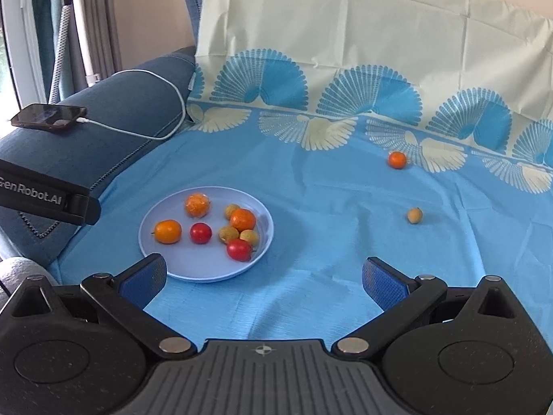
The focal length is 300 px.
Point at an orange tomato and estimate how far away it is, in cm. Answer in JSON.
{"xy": [242, 219], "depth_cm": 44.1}
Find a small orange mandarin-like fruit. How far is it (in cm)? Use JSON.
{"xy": [197, 204], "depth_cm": 46.7}
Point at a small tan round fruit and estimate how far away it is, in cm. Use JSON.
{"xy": [414, 215], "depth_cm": 46.0}
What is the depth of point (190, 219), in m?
0.47
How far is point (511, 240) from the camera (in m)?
0.41
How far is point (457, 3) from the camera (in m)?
0.55
